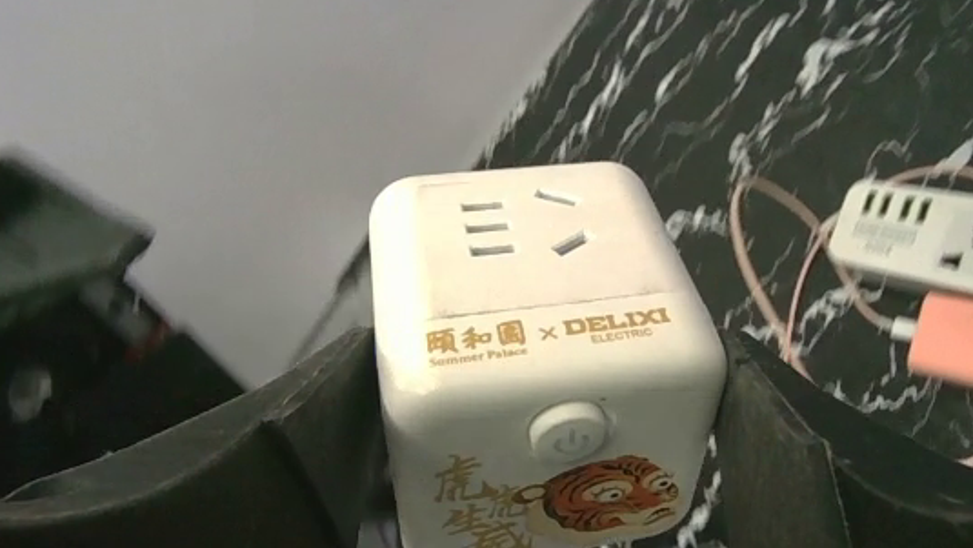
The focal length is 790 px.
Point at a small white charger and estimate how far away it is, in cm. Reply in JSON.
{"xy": [551, 355], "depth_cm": 12.2}
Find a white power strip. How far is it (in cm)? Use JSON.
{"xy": [922, 237], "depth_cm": 40.8}
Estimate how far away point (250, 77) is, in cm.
67.8
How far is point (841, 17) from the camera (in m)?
0.528
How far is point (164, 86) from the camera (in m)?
0.650
